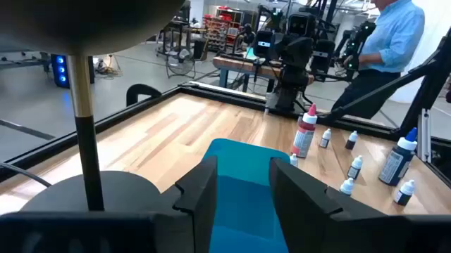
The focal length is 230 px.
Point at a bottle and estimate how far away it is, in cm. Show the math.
Position in the image: (399, 157)
Edge pixels: (387, 183), (414, 128)
Span in the image = √((414 − 387)² + (183 − 128)²) = 61 px
Real span ≈ 12.0 cm
Distance = focal length × real span / span in the image = 230 × 12.0 / 61 = 45.2 cm
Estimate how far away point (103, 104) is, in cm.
282.9
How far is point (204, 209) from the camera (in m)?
0.068
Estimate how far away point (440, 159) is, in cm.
66.6
